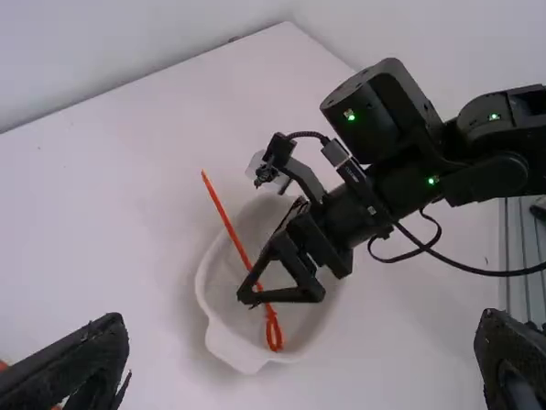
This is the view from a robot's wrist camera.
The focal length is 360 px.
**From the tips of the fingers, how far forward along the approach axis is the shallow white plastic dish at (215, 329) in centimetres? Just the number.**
16

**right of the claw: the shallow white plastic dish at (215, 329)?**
No

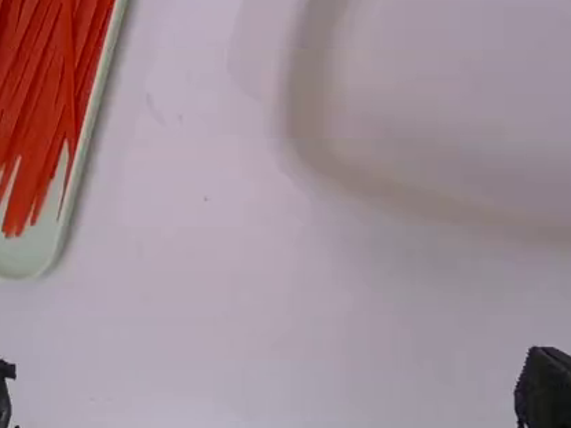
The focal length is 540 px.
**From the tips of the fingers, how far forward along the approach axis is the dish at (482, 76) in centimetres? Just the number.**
19

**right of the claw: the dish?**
Yes

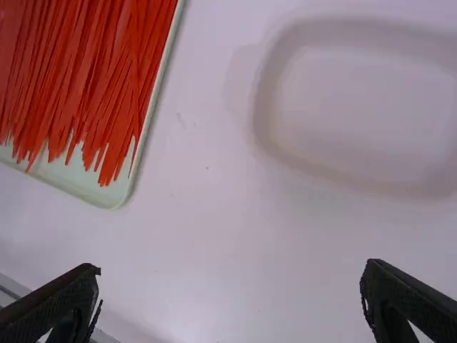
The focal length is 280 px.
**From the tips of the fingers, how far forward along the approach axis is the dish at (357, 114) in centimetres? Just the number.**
19

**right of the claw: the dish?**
Yes

